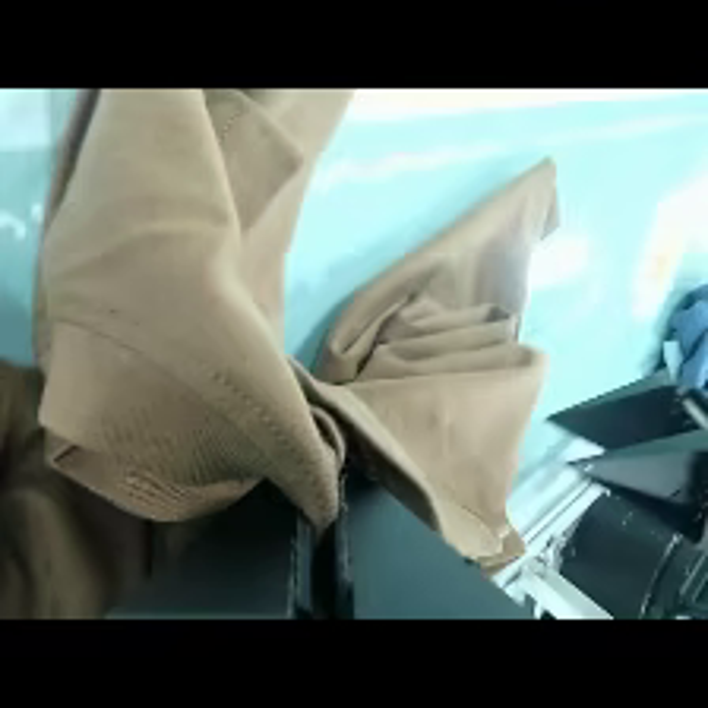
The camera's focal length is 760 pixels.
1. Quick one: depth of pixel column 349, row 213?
30.9 centimetres
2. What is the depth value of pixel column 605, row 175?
49.1 centimetres
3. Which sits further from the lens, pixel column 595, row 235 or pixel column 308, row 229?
Pixel column 595, row 235
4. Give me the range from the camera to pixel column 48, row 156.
20.4 centimetres
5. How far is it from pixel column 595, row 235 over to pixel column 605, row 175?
4.1 centimetres
